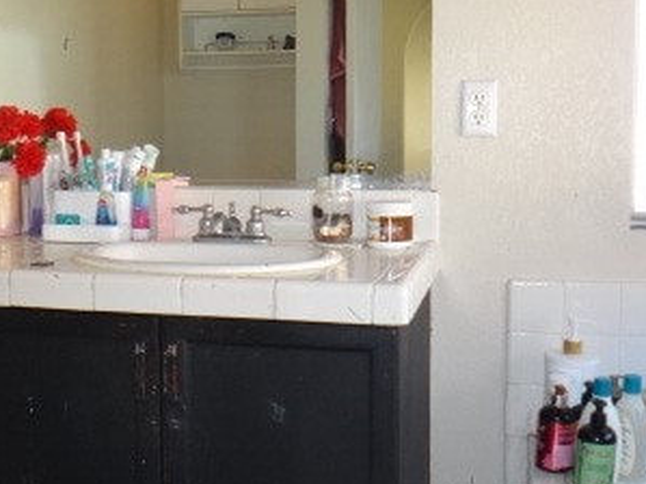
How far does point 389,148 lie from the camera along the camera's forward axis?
1964mm

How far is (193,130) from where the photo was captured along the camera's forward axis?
205cm

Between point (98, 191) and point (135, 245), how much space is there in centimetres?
16

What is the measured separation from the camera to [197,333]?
58.2 inches

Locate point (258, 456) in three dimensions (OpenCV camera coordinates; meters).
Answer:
(-0.11, 0.35, 1.49)

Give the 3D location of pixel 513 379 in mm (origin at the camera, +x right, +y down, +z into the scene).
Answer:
(385, 279, 1905)

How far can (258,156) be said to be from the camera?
79.6 inches

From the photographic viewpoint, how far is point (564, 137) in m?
1.86

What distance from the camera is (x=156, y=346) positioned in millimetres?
1494

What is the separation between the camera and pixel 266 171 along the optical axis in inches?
79.5

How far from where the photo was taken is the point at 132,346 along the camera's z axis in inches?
59.1

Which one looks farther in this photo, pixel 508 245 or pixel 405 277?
pixel 508 245

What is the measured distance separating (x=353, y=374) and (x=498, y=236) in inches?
23.5

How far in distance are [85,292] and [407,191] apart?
2.39 ft

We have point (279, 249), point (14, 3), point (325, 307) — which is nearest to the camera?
point (325, 307)

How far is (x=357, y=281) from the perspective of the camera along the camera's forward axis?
1.42m

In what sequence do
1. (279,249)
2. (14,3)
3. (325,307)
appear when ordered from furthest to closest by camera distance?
(14,3), (279,249), (325,307)

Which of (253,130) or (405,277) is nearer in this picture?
(405,277)

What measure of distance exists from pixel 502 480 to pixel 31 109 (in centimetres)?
137

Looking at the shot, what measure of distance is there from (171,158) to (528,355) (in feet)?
2.90

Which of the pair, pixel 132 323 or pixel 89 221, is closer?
pixel 132 323

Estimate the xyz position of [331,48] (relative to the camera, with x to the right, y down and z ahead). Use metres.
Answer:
(0.02, -0.42, 1.99)

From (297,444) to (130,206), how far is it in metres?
0.70
